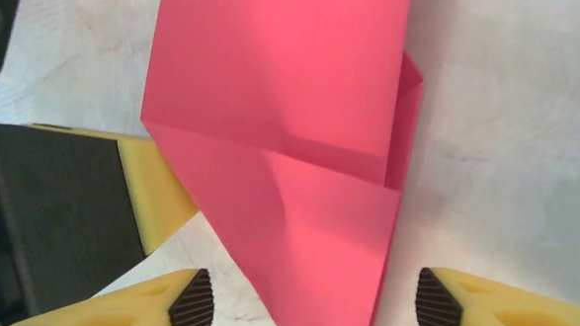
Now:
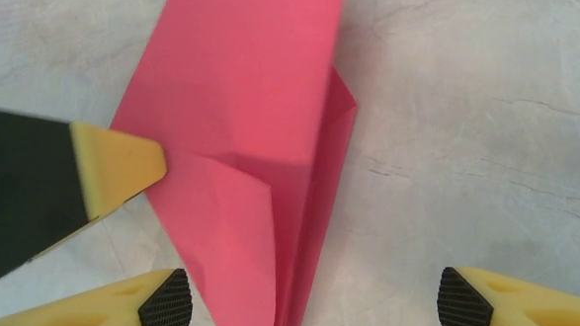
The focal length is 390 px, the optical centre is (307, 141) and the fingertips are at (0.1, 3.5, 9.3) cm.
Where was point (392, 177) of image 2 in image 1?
[471, 163]
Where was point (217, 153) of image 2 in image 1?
[270, 141]
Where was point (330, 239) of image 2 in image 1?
[401, 233]
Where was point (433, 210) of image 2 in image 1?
[524, 201]
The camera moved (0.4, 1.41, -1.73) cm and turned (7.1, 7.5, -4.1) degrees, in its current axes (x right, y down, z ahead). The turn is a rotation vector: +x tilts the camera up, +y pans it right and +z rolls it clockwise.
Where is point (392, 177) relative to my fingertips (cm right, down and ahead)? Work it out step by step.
Same point in image 1: (471, 163)
Lens distortion: small
Corrected for the turn = (471, 163) rotated by (-7.1, -7.5, 4.1) degrees = (412, 220)
Shift in y = 220 - 177 = 43 px
Pixels from centre = 220 - 141 = 79 px
Depth = (focal length × move down - pixels from centre × move ahead) / shift = (390 × 1.41 - 79 × (-1.73)) / 43 = (549.9 - (-136.67)) / 43 = 686.57 / 43 = 16.0 cm
Right of the camera = (x - centre x) × depth / focal length = (392 - 307) × 16.0 / 390 = 3.5 cm
Down from the camera = (y - centre y) × depth / focal length = (177 - 141) × 16.0 / 390 = 1.5 cm
From the fingertips = (right, down, depth) - fingertips = (3.5, 1.5, 16.0) - (0.1, 3.5, 9.3) = (3.4, -2.0, 6.7) cm
Would the fingertips close on that exact spot? no
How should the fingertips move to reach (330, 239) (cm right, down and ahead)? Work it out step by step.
Same point in image 1: (401, 233)
Lens distortion: small
Corrected for the turn = (401, 233) rotated by (-7.1, -7.5, 4.1) degrees = (342, 288)
Shift in y = 288 - 239 = 49 px
Pixels from centre = 288 - 141 = 147 px
Depth = (focal length × move down - pixels from centre × move ahead) / shift = (390 × 1.41 - 147 × (-1.73)) / 49 = (549.9 - (-254.31)) / 49 = 804.21 / 49 = 16.4 cm
Right of the camera = (x - centre x) × depth / focal length = (330 - 307) × 16.4 / 390 = 1.0 cm
Down from the camera = (y - centre y) × depth / focal length = (239 - 141) × 16.4 / 390 = 4.1 cm
From the fingertips = (right, down, depth) - fingertips = (1.0, 4.1, 16.4) - (0.1, 3.5, 9.3) = (0.9, 0.6, 7.1) cm
Would the fingertips close on that exact spot? no
